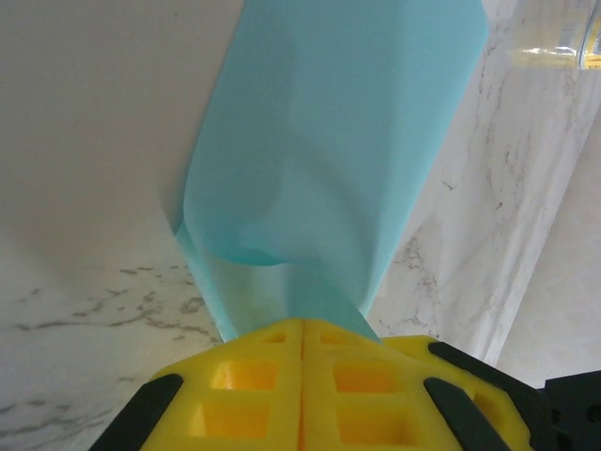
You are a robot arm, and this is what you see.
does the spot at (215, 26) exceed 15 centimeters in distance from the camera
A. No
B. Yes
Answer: A
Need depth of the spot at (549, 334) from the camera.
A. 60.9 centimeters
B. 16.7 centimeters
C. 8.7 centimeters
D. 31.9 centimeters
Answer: A
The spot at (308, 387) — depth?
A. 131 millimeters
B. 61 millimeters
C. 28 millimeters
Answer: B
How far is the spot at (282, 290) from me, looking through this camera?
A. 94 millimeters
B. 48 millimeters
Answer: A
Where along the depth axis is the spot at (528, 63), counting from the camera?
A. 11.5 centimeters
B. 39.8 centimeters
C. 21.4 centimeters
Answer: C
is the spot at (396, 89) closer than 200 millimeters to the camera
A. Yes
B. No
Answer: A
